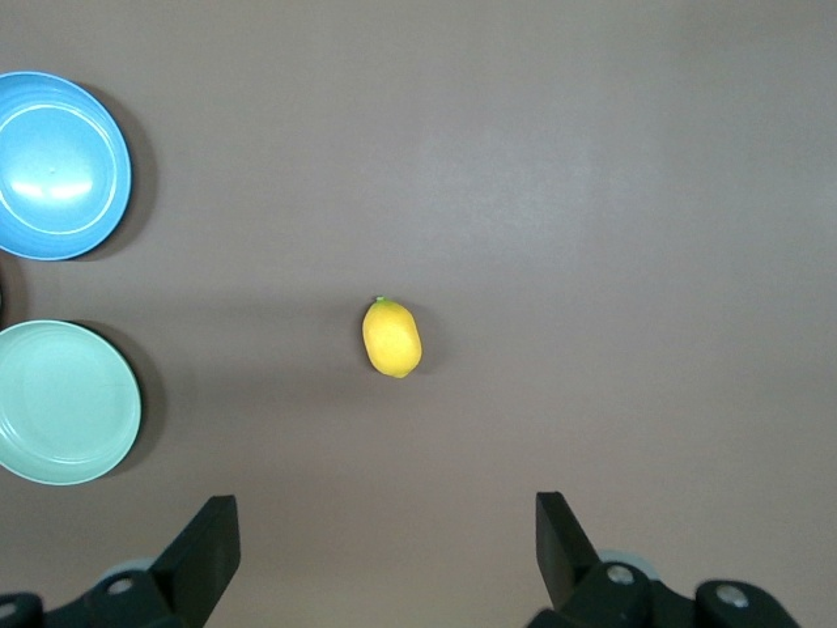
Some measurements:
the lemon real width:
5.8 cm.
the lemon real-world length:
9.1 cm.
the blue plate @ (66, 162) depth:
56.0 cm.
